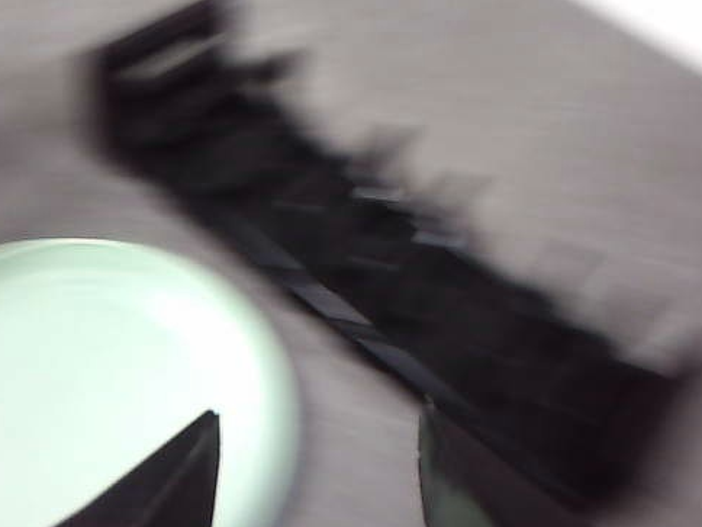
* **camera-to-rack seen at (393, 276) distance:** 16.3 inches
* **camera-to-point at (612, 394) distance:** 15.5 inches
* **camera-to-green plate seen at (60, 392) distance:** 13.3 inches
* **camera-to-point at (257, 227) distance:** 16.3 inches
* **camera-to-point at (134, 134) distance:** 16.7 inches
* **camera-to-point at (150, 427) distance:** 13.3 inches
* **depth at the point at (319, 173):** 17.9 inches
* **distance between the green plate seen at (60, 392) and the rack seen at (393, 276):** 8.1 inches
